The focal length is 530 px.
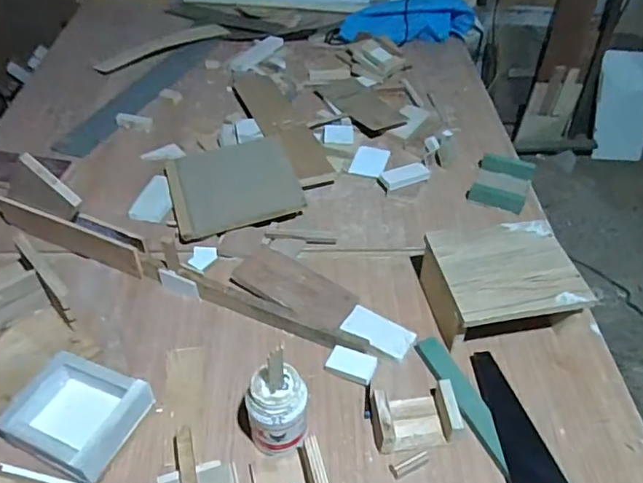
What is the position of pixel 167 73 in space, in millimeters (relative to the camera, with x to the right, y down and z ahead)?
(-405, -440, 1446)

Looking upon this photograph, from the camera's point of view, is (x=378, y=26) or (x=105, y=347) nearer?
(x=105, y=347)

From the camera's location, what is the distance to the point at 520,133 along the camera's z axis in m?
2.392

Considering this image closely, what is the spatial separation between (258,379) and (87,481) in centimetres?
24.8

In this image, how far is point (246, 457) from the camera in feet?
2.357

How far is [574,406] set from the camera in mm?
778

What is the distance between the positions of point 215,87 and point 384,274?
726mm

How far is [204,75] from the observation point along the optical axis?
56.47 inches

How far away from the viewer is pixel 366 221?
1061 millimetres

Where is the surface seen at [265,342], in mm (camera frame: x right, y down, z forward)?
(-90, 164, 862)

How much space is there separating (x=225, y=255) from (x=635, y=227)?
165.4 centimetres

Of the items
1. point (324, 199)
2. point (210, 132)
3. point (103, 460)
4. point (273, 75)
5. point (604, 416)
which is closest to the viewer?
point (103, 460)

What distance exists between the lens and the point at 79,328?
86.5cm

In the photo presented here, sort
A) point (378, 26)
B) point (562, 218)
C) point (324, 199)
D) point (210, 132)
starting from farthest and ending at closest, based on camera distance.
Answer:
point (562, 218), point (378, 26), point (210, 132), point (324, 199)

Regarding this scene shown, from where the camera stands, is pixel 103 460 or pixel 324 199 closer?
pixel 103 460

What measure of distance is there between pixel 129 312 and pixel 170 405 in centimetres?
19.8

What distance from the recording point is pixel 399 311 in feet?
2.980

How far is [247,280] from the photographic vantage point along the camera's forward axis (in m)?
0.912

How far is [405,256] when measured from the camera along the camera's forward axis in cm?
100.2

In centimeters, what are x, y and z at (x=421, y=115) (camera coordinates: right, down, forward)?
(24.2, -30.1, 127.4)

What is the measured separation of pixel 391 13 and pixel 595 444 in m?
1.323

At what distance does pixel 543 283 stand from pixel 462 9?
3.703 ft
